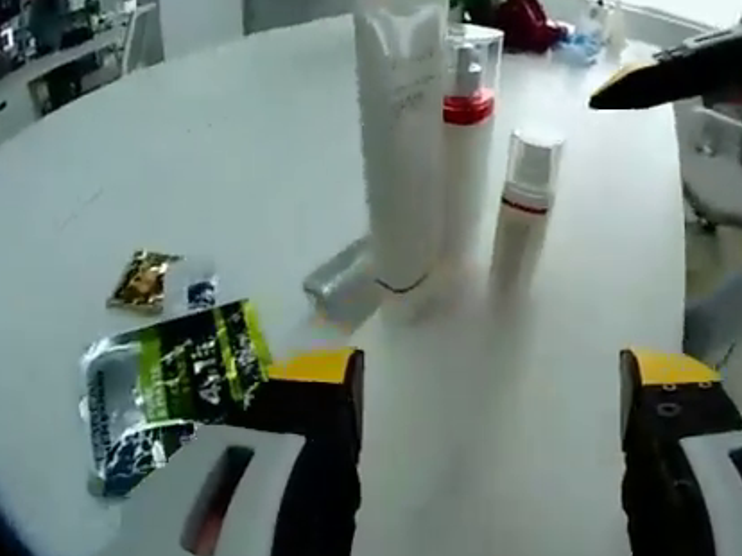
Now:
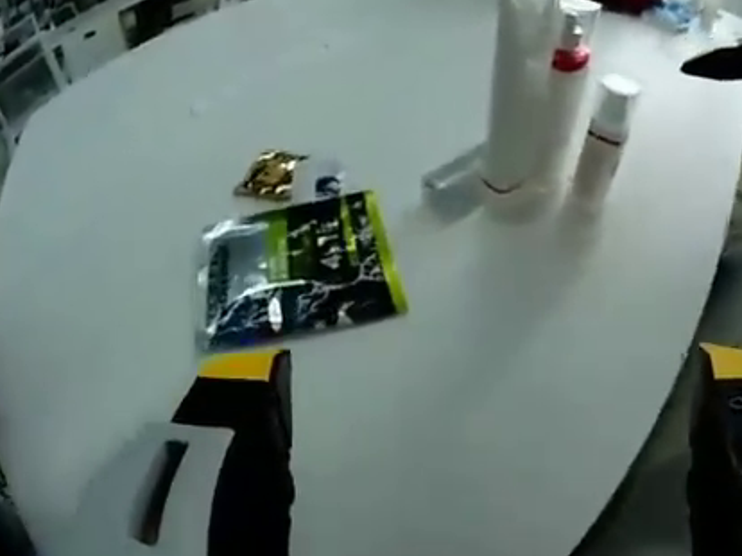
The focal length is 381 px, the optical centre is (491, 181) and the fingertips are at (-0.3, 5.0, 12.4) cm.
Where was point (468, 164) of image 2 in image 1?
[354, 260]
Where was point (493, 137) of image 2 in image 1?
[376, 224]
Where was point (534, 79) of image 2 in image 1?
[426, 140]
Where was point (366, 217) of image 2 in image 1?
[246, 334]
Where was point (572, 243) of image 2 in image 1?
[501, 342]
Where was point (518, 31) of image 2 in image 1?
[389, 71]
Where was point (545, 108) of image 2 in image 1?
[445, 177]
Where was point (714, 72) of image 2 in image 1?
[630, 101]
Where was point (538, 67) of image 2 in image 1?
[428, 123]
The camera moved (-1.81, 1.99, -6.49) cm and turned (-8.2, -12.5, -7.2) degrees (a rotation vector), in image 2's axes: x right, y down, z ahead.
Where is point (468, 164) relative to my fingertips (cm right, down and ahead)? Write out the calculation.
Same point in image 1: (354, 260)
Lens distortion: too large to triangulate
Estimated depth ≈ 31.8 cm
Right of the camera = (x − centre x) × depth ÷ focal length = (468 − 491) × 31.8 ÷ 381 = -1.9 cm
Down from the camera = (y − centre y) × depth ÷ focal length = (164 − 181) × 31.8 ÷ 381 = -1.4 cm
From the fingertips = (right, down, depth) − fingertips = (-1.9, -1.4, 31.8) − (-0.3, 5.0, 12.4) = (-1.6, -6.4, 19.4) cm
Would the fingertips close on that exact spot? no
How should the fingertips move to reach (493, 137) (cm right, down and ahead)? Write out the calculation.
Same point in image 1: (376, 224)
Lens distortion: too large to triangulate
Estimated depth ≈ 25.9 cm
Right of the camera = (x − centre x) × depth ÷ focal length = (493 − 491) × 25.9 ÷ 381 = 0.1 cm
Down from the camera = (y − centre y) × depth ÷ focal length = (137 − 181) × 25.9 ÷ 381 = -3.0 cm
From the fingertips = (right, down, depth) − fingertips = (0.1, -3.0, 25.9) − (-0.3, 5.0, 12.4) = (0.4, -8.0, 13.5) cm
Would the fingertips close on that exact spot? no
